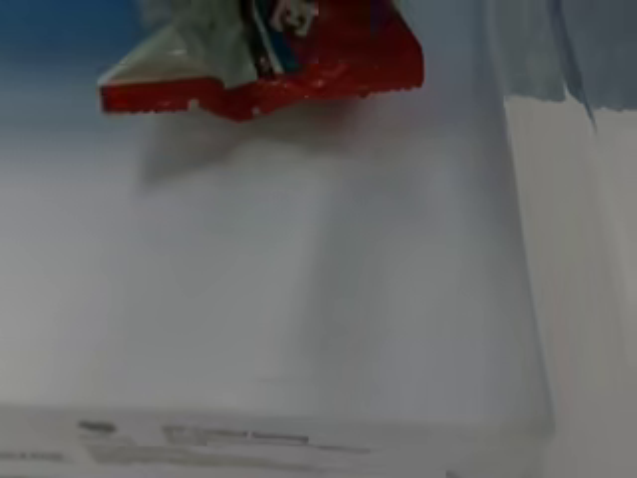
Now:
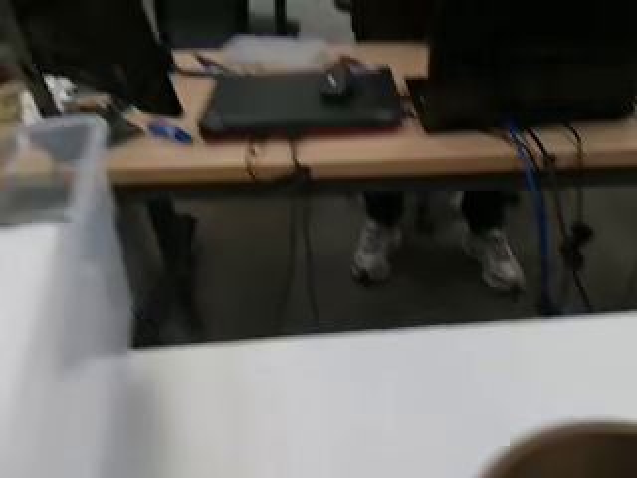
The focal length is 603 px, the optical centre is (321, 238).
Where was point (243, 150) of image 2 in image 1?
out of view
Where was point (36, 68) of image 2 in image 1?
out of view
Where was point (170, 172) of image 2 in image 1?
out of view
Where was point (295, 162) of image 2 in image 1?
out of view
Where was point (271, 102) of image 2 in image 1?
out of view
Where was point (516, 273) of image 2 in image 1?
out of view
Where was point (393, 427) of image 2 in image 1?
out of view
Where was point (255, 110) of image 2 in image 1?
out of view
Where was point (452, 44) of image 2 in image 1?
out of view
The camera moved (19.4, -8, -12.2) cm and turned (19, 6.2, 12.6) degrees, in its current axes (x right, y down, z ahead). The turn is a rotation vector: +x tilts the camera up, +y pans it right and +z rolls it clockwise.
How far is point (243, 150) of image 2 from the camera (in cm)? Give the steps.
In image 1: out of view, so can't triangulate
Depth ≈ 103.8 cm
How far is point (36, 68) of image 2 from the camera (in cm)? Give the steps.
In image 1: out of view, so can't triangulate
Depth ≈ 102.4 cm
